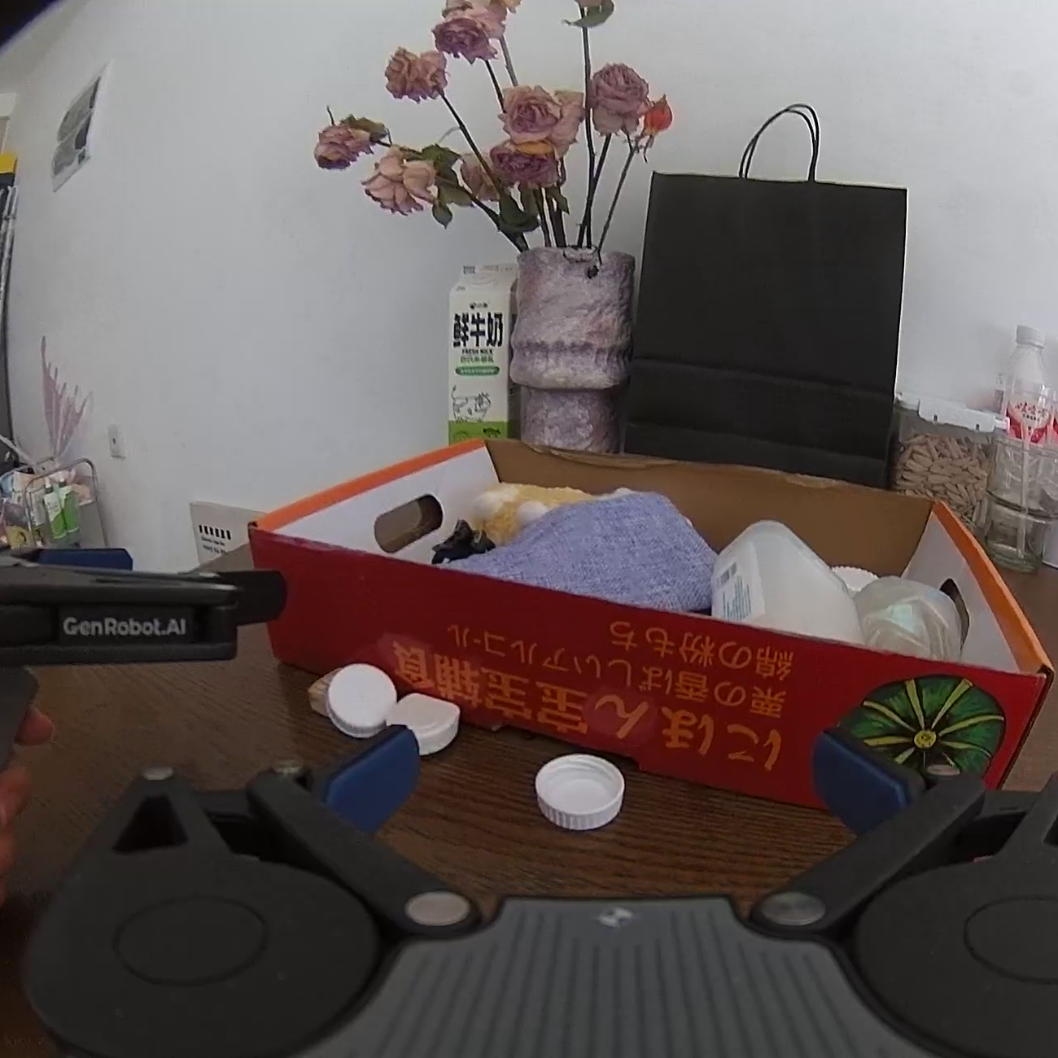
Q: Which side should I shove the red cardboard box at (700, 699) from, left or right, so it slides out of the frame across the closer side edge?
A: left
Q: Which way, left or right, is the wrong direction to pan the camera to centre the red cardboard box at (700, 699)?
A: left
